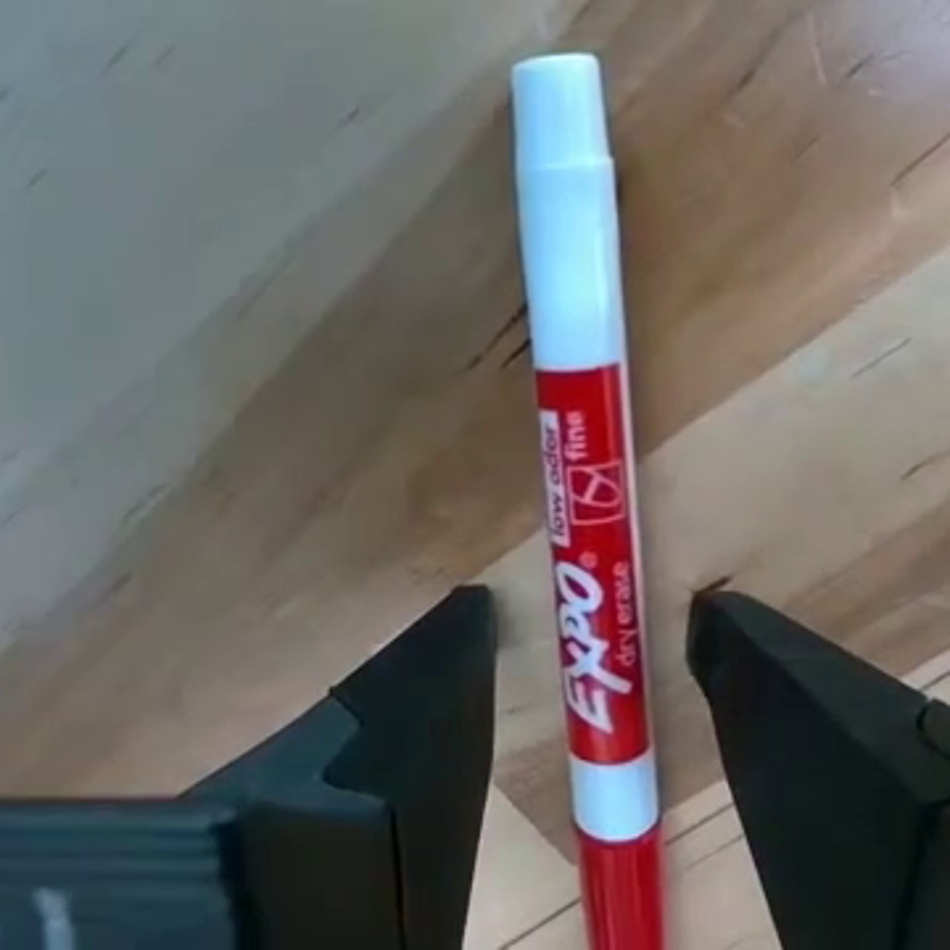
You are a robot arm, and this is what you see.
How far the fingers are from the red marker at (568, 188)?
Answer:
2.3 inches
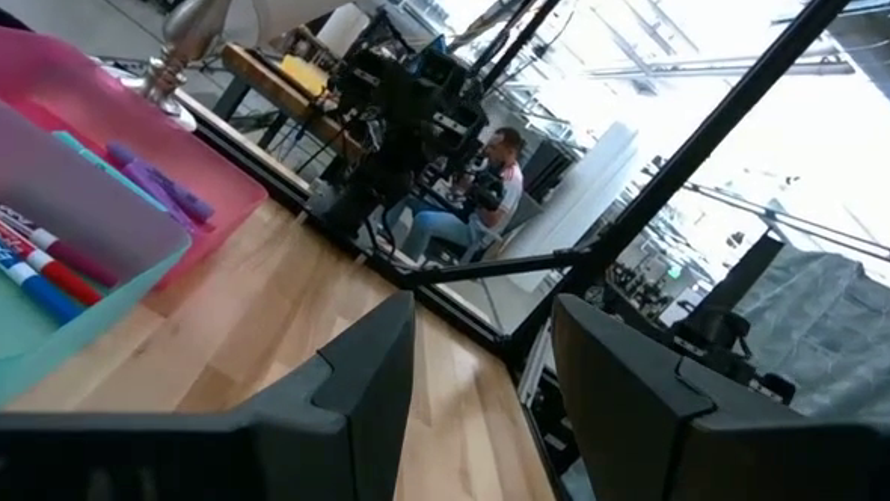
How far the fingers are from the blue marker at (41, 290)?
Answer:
12.9 inches
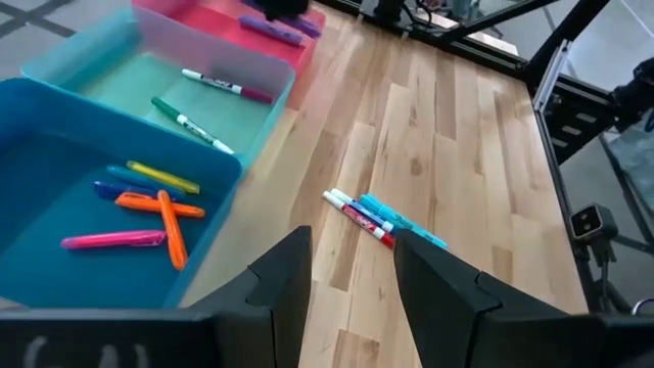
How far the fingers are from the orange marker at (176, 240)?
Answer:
10.9 inches
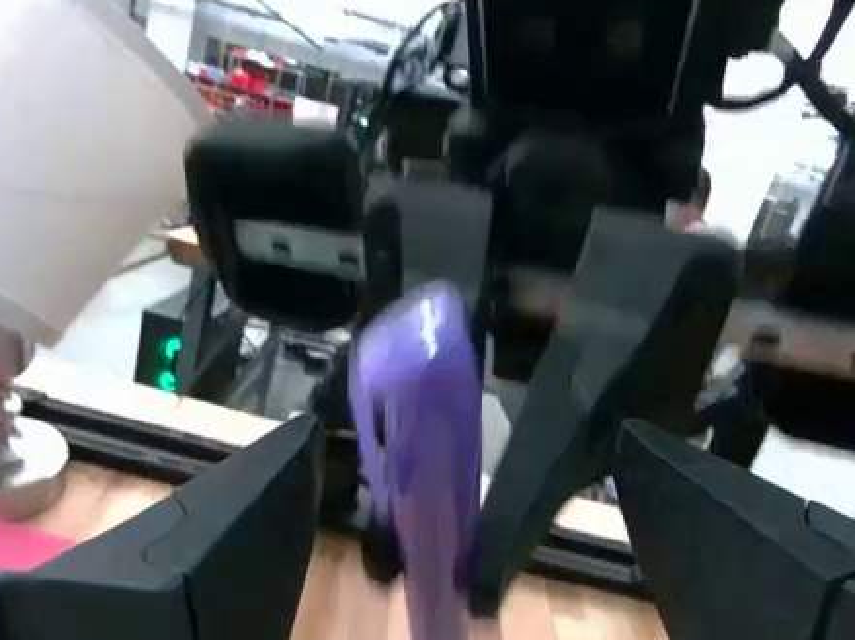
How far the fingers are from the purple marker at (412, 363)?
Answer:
1.6 inches
